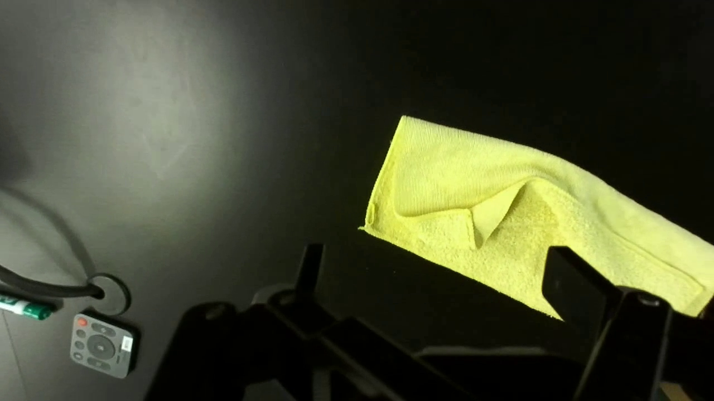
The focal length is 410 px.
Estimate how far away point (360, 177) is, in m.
0.427
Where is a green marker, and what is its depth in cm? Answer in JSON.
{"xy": [38, 311], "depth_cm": 52.7}
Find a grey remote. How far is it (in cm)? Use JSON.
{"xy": [102, 350], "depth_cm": 54.2}
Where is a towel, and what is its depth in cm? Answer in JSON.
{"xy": [479, 201], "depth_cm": 40.3}
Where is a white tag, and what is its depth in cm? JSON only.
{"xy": [127, 341], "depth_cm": 53.1}
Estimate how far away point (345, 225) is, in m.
0.447
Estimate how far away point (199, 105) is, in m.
0.425
